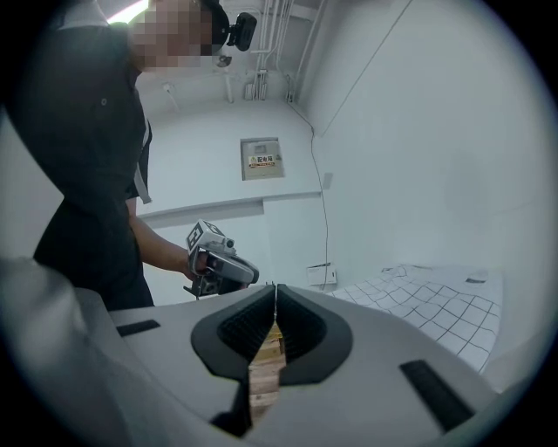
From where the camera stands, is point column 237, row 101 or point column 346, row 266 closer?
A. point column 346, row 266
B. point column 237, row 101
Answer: A
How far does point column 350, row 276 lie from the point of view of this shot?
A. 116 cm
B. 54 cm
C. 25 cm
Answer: A
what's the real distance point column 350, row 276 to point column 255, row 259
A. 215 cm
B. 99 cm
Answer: B
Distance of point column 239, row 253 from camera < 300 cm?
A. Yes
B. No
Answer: A
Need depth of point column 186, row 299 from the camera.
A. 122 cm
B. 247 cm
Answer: A
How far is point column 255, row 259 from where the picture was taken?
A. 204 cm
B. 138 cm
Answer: B
